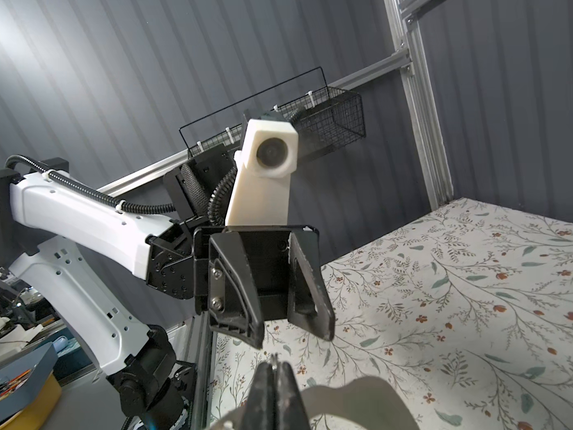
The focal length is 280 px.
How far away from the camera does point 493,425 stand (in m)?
0.297

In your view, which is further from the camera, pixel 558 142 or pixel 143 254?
pixel 558 142

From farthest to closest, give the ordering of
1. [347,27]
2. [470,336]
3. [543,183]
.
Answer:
1. [347,27]
2. [543,183]
3. [470,336]

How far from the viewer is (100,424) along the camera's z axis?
510 millimetres

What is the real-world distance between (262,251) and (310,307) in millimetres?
52

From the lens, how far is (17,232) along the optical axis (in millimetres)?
333

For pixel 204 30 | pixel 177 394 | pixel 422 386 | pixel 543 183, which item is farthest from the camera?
pixel 204 30

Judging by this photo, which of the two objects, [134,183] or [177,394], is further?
[134,183]

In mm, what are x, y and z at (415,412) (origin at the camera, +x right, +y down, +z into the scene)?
(154, 223, 334)

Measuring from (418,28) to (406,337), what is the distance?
2.194ft

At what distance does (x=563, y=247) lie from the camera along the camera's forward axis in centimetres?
47.2

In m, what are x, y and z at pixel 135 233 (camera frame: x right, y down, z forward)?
(-0.170, 0.020, 0.303)

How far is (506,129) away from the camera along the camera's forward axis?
0.586m

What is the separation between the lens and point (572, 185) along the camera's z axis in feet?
1.681

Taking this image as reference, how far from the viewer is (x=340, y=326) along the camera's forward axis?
50.6 cm

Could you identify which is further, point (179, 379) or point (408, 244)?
point (408, 244)

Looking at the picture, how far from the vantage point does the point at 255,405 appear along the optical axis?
72 millimetres

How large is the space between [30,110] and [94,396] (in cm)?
61.3

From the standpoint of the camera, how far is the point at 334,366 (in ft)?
1.424

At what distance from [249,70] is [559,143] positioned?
623mm

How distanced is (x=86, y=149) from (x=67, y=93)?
0.377ft

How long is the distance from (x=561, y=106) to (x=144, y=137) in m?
0.810

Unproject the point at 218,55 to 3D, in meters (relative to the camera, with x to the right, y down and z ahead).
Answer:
(-0.161, -0.347, 0.640)
